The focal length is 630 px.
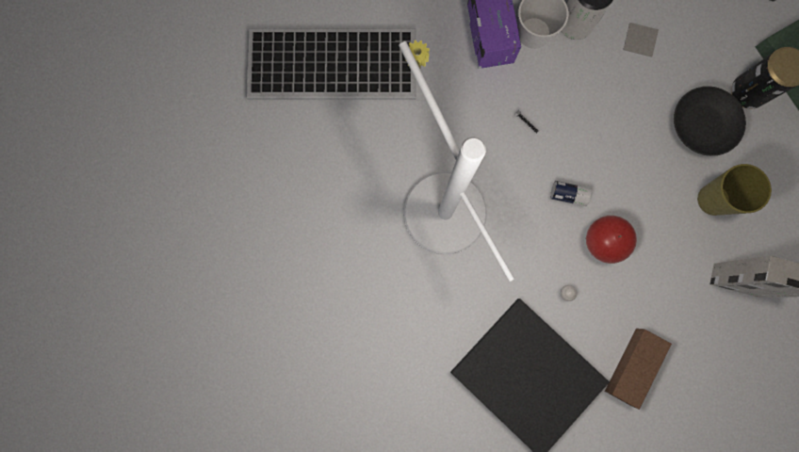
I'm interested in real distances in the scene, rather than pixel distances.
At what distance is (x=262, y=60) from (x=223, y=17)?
0.385ft

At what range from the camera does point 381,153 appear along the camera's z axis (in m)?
1.11

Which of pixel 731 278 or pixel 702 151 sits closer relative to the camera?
pixel 731 278

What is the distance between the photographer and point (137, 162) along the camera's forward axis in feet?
3.63

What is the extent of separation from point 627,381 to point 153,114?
36.74 inches

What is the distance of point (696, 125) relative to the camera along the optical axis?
1105 millimetres

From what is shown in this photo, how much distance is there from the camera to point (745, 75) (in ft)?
3.50

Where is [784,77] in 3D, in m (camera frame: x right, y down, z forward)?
(0.610, -0.235, 0.993)

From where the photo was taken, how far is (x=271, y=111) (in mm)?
1118

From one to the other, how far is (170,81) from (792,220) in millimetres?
1124

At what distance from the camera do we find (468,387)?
1.03 meters

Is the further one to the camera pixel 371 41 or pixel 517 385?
pixel 371 41

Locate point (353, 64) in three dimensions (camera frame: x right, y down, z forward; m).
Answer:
(-0.081, -0.286, 1.110)

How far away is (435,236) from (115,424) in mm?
624

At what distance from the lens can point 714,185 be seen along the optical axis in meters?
1.02

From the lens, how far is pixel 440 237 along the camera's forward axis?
1073 mm
